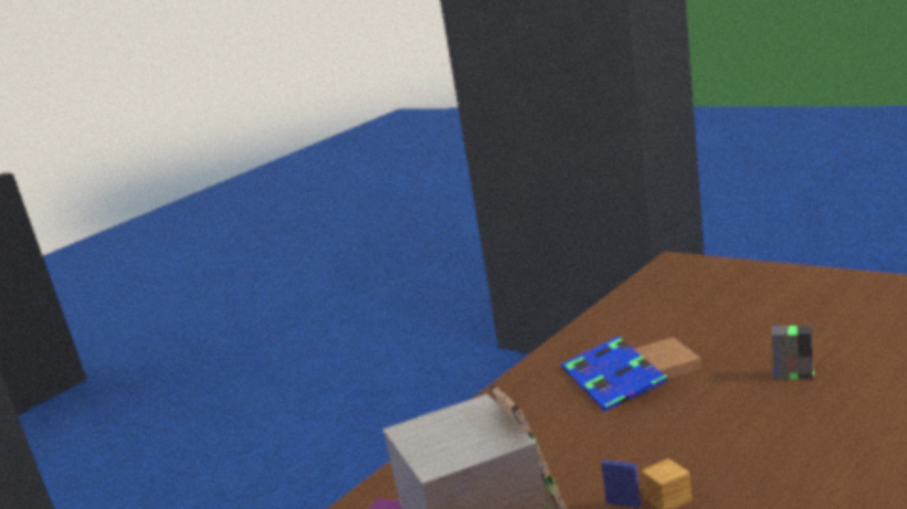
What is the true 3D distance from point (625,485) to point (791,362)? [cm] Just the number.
31.5
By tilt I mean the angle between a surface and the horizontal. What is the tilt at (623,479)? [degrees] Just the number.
90
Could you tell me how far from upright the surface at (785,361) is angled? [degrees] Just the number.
0
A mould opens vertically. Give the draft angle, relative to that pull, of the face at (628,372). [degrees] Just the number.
79
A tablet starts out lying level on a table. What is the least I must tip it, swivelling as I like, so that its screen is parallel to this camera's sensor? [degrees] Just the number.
71
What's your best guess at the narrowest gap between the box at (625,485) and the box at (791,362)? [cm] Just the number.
29.5
